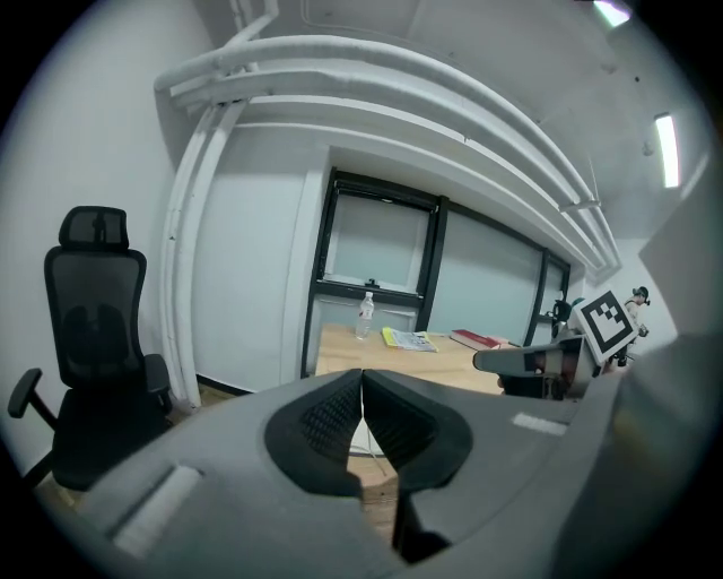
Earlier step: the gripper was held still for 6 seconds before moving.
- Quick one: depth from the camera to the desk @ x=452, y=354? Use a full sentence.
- The desk @ x=452, y=354 lies at roughly 75.7 centimetres from the camera.
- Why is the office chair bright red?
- The office chair is black, not red.
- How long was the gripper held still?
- 6 seconds
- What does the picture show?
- A fisheye view past a gripper's black fingers shows a white room with a black office chair, a wooden table holding a bottle and some reading material, dark-framed windows and white pipes overhead.
